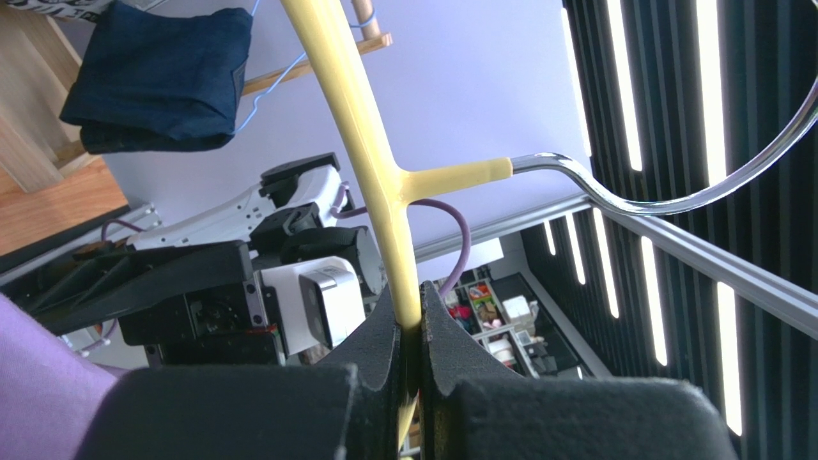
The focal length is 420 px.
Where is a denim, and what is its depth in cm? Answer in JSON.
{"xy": [154, 93], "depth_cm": 56.5}
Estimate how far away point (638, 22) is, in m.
2.358
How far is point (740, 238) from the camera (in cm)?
213.6
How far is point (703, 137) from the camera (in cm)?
217.3
